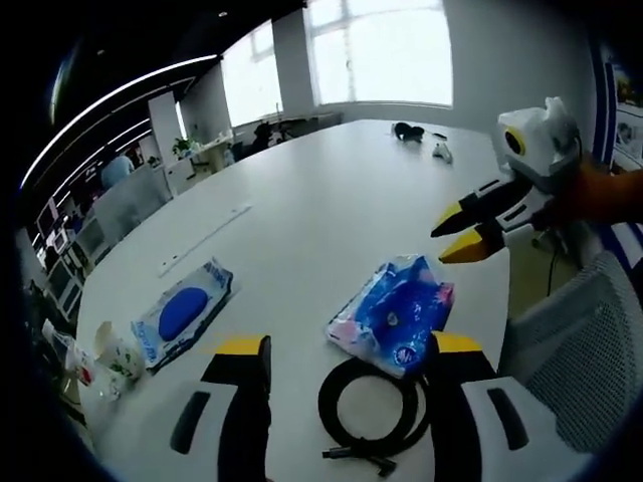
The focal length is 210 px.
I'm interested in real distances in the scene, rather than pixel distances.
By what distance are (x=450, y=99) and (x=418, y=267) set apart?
214.1 cm

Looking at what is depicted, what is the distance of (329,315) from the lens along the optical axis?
249 millimetres

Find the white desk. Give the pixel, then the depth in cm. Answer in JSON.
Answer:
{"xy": [332, 201], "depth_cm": 47.0}

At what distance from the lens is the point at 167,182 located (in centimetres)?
150.5

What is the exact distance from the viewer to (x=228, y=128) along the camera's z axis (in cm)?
349.8

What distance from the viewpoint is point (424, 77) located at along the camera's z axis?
1.48m

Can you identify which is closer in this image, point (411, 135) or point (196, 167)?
point (411, 135)

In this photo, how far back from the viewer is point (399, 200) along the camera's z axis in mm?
445

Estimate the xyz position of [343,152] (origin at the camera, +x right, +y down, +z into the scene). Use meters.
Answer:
(0.006, -0.385, 0.798)

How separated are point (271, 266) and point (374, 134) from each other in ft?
3.37

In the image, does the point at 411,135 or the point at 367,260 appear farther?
the point at 411,135

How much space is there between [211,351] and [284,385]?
114 mm

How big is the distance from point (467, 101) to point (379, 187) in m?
1.83

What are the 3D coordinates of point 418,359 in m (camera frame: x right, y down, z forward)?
(0.072, 0.105, 0.170)

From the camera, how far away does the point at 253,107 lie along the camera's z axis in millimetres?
2939

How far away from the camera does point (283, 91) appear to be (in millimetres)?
2405

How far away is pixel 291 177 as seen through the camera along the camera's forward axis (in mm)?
635

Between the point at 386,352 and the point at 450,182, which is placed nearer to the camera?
the point at 386,352

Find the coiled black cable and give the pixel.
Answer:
(370,412)

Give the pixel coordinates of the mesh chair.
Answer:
[578, 351]
